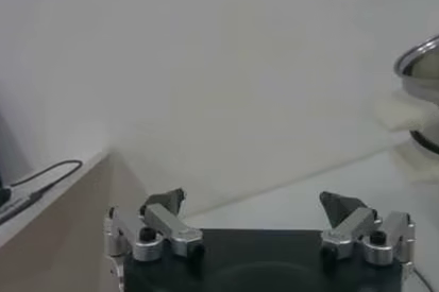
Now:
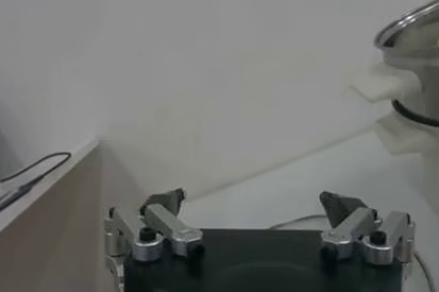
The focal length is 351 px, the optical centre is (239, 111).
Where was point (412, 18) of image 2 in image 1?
[432, 45]
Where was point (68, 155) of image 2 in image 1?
[79, 163]
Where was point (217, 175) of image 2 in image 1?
[225, 190]
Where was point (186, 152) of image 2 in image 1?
[196, 165]
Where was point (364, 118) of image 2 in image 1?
[376, 140]
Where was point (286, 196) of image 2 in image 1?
[295, 216]
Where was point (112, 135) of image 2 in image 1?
[123, 144]
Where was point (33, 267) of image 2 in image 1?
[37, 272]
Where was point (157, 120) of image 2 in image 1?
[169, 132]
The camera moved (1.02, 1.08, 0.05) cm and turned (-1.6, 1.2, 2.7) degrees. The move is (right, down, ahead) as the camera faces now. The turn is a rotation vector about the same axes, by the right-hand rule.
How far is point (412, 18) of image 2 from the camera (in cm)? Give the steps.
Same point in image 1: (432, 45)
Lens distortion: small
With the camera's turn undone = (432, 45) rotated by (1.6, -1.2, -2.7) degrees = (420, 27)
Parallax in y = 27 - 18 = 9 px, too small to triangulate
Depth ≈ 41.7 cm
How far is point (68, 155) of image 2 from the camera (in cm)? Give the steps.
Same point in image 1: (79, 163)
Lens distortion: small
With the camera's turn undone = (79, 163) rotated by (1.6, -1.2, -2.7) degrees = (73, 161)
Parallax in y = 161 - 155 = 6 px, too small to triangulate
Depth ≈ 57.0 cm
